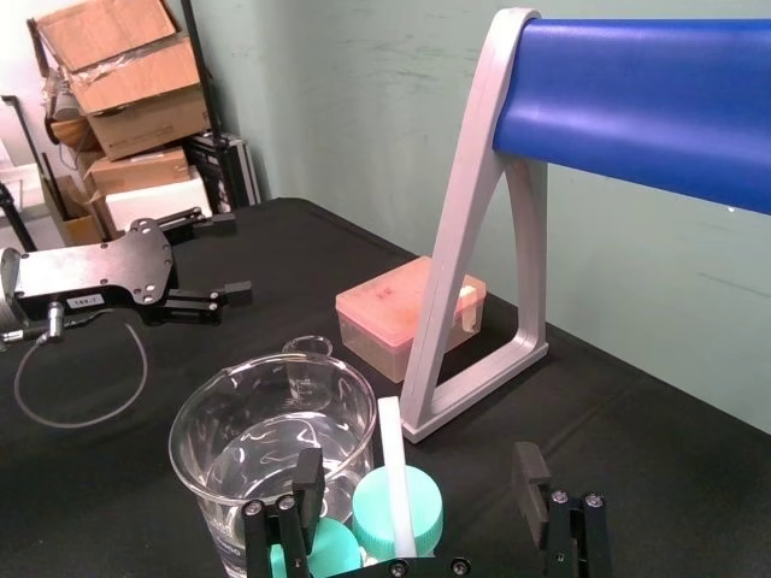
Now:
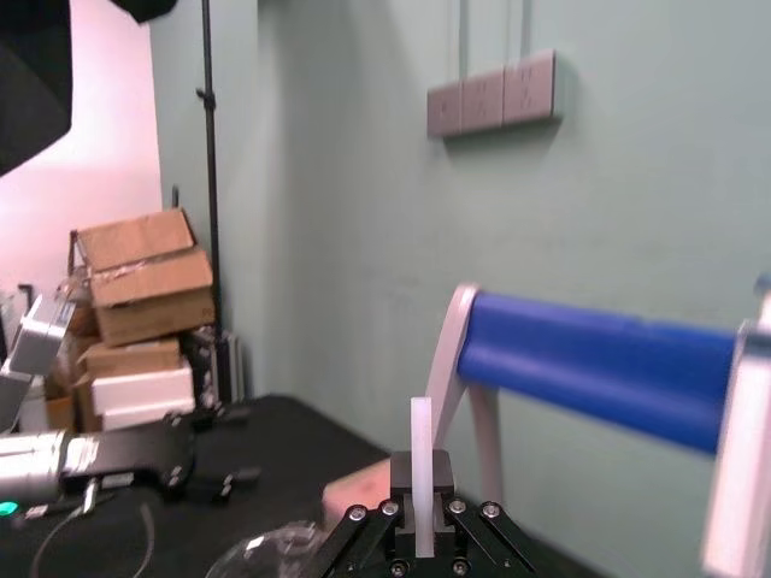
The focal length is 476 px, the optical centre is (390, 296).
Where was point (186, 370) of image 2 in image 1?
[197, 180]
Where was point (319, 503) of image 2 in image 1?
[334, 313]
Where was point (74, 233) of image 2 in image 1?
[31, 22]
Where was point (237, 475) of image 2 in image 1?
[224, 291]
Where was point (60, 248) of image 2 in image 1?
[25, 46]
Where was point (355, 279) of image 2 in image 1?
[365, 58]
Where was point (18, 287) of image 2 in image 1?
[3, 99]
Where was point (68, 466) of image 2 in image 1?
[20, 289]
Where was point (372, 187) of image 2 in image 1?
out of view
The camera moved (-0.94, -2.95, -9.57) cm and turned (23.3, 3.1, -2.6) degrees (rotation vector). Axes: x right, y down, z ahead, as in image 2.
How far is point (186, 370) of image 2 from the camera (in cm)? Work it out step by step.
In image 1: (197, 180)
Lens distortion: small
With the camera's turn undone = (197, 180) rotated by (-23.3, -3.1, 2.6) degrees = (171, 367)
Shift in x = 171 - 186 = -15 px
Pixels from centre = 171 - 390 = -219 px
Depth = (focal length * move right - pixels from centre * move ahead) / shift = (476 * (-0.94) - (-219) * (-9.57)) / (-15) = (-447.44 - 2095.83) / (-15) = -2543.27 / (-15) = 169.6 cm
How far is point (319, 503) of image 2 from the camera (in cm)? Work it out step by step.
In image 1: (334, 313)
Lens distortion: small
With the camera's turn undone = (334, 313) rotated by (-23.3, -3.1, 2.6) degrees = (294, 519)
Shift in x = 294 - 319 = -25 px
Pixels from centre = 294 - 390 = -96 px
Depth = (focal length * move right - pixels from centre * move ahead) / shift = (476 * (-0.94) - (-96) * (-9.57)) / (-25) = (-447.44 - 918.72) / (-25) = -1366.16 / (-25) = 54.6 cm
